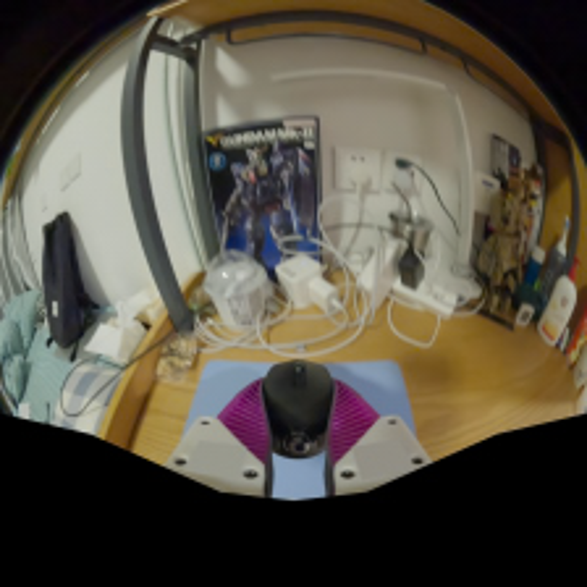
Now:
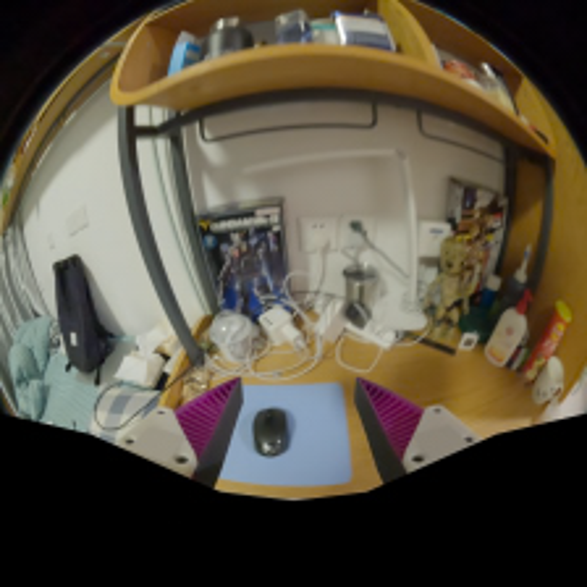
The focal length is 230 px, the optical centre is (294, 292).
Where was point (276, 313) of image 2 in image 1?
[300, 262]
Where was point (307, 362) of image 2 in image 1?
[346, 331]
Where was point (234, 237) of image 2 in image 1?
[251, 154]
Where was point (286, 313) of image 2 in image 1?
[315, 263]
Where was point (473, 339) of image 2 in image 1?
[529, 312]
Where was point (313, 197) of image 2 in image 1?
[352, 125]
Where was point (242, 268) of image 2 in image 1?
[258, 198]
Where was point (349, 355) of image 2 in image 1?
[403, 323]
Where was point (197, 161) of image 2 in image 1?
[213, 82]
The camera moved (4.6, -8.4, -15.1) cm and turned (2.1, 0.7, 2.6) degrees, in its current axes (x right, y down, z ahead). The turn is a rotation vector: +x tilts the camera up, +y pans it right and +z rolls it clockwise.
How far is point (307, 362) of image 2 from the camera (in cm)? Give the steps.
Match in image 1: (346, 331)
Lens distortion: small
Corrected for the turn = (346, 331) rotated by (-2.1, -0.7, -2.6) degrees = (345, 337)
Shift in x = 345 - 307 = 38 px
Pixels from centre = 345 - 294 = 51 px
Depth = (focal length × move right - pixels from centre × move ahead) / shift = (230 × 4.6 - 51 × (-15.1)) / 38 = (1058 - (-770.1)) / 38 = 1828.1 / 38 = 48.1 cm
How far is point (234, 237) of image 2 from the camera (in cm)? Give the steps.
Match in image 1: (251, 154)
Lens distortion: too large to triangulate
Depth ≈ 46.5 cm
